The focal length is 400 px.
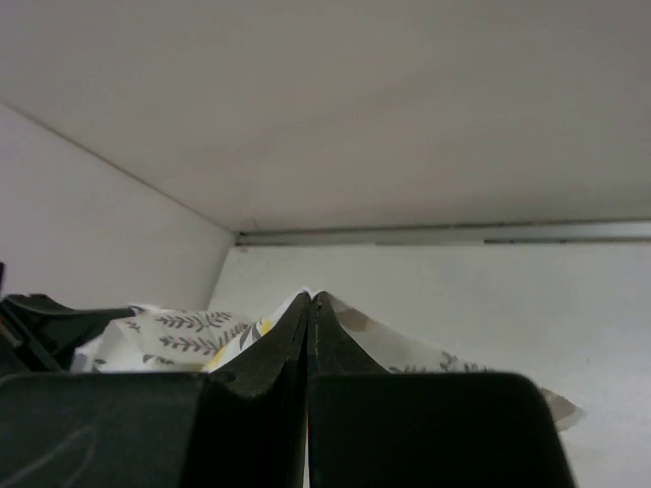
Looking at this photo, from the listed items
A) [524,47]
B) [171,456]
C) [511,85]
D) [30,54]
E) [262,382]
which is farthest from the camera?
[30,54]

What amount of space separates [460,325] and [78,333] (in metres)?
0.465

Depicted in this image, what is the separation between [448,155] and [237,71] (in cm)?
26.2

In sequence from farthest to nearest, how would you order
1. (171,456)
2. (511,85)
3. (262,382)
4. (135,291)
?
(135,291) → (511,85) → (262,382) → (171,456)

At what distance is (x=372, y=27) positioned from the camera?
0.350 meters

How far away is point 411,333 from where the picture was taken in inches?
23.60

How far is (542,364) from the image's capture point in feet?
1.579

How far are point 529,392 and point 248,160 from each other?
0.623m

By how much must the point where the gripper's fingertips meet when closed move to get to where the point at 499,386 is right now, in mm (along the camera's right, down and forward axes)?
(19, -8, -116)

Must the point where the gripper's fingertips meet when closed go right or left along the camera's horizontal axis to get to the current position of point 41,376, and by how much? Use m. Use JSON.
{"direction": "left", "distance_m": 0.019}

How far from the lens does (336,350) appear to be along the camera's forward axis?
8.9 centimetres

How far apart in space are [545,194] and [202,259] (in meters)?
0.723

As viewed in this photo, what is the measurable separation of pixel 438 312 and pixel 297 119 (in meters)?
0.336

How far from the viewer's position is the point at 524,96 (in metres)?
0.374

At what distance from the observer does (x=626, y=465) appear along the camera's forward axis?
0.401 metres

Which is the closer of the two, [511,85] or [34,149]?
[511,85]

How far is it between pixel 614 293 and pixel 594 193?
12.1 cm

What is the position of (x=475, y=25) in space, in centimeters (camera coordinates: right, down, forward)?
(12.0, -17.9, 32.3)

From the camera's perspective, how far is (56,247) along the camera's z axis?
716 millimetres

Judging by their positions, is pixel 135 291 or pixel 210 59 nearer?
pixel 210 59

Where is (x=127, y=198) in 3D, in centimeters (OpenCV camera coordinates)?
(-40.5, -9.8, 81.0)

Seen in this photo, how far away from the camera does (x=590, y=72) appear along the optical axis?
1.095 ft

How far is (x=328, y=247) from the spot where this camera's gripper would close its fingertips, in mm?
631

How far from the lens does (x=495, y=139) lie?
43.6 cm

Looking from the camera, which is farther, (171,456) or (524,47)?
(524,47)

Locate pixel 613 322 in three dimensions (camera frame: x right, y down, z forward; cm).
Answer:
(33.1, 8.8, 45.9)

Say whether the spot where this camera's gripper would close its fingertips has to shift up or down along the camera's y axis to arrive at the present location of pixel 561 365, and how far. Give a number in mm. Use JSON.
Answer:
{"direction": "down", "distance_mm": 121}
